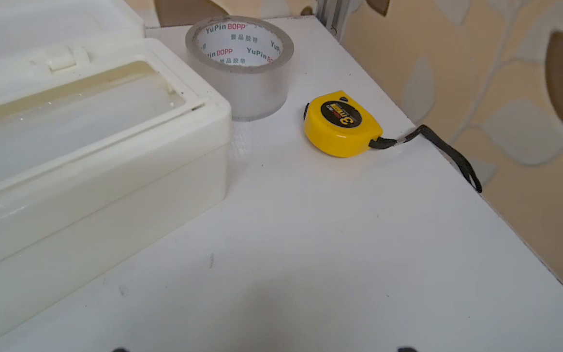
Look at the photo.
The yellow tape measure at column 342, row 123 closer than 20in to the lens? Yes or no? yes
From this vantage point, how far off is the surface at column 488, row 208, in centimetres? 29.3cm
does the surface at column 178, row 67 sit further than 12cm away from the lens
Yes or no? yes
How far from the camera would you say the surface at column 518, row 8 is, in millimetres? 255mm
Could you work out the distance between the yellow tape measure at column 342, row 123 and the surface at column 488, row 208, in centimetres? 14.3cm
